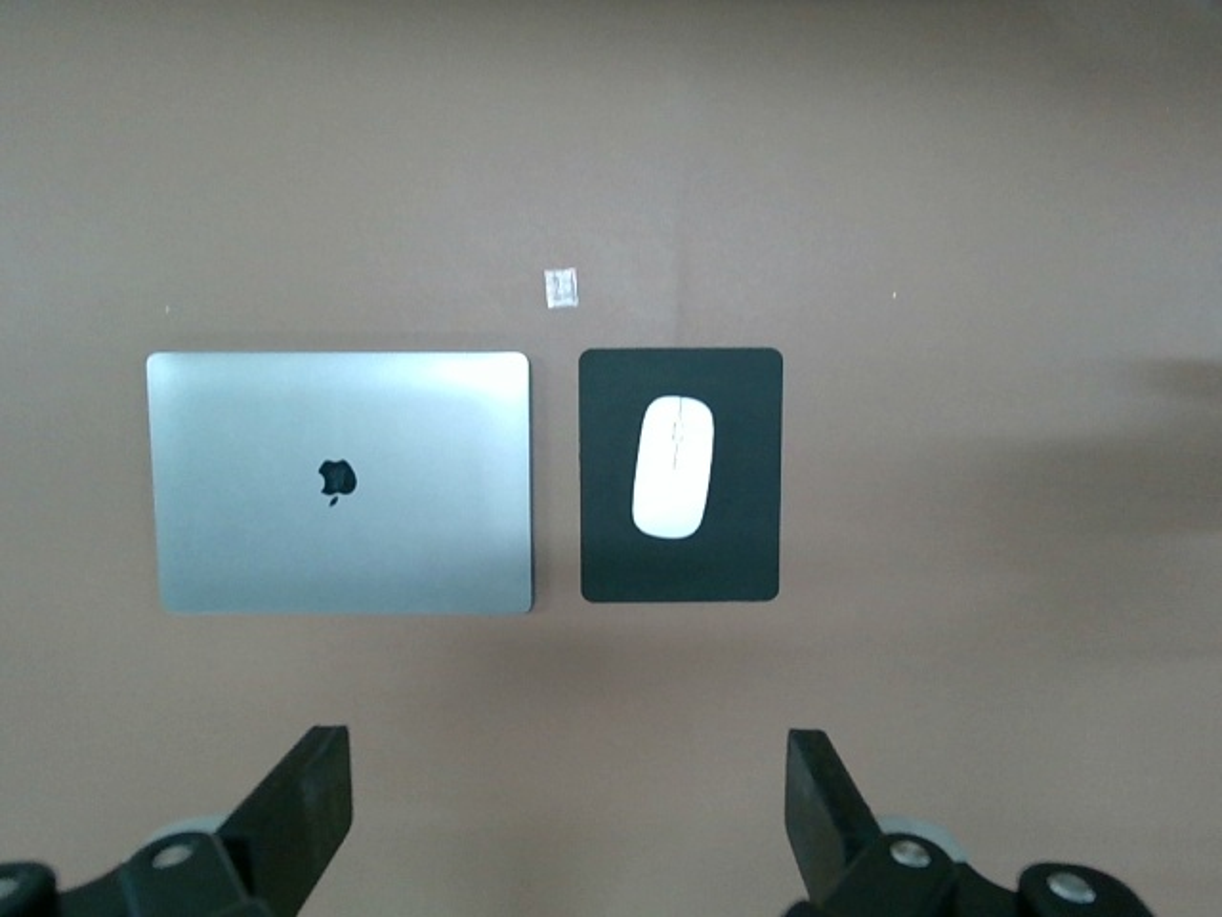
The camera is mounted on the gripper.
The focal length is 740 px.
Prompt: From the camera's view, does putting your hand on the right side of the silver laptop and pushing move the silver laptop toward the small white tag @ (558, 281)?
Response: No

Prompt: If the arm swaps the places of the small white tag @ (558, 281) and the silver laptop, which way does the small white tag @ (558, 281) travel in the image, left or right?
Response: Left

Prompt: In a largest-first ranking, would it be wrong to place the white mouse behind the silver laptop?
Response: No

